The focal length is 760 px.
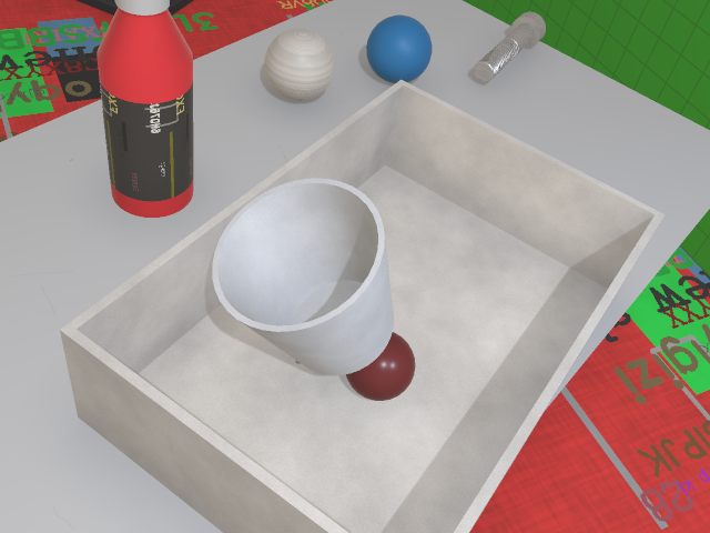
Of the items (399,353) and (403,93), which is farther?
(403,93)

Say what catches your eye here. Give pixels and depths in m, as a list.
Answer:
- bolt (511, 46): 0.700 m
- cup (310, 274): 0.425 m
- ball (398, 49): 0.628 m

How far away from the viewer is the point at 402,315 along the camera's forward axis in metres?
0.48

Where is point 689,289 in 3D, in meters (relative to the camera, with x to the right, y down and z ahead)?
(0.241, 0.016, 0.545)

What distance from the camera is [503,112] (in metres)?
0.66

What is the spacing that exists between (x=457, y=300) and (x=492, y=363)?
5.2 cm

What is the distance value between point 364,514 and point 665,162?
42.8cm

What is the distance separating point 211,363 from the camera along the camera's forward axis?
1.429ft

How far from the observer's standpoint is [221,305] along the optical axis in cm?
46.6

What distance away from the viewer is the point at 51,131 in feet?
1.83

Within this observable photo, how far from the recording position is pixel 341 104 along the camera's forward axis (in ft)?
2.08

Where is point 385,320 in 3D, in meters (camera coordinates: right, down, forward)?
(0.016, 0.027, 0.386)

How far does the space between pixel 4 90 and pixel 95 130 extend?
0.276 feet

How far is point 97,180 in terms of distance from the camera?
0.53 m

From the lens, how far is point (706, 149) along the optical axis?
0.67 metres

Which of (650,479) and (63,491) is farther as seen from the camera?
(650,479)

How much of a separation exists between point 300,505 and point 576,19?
962 millimetres

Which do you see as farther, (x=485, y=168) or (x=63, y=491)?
(x=485, y=168)
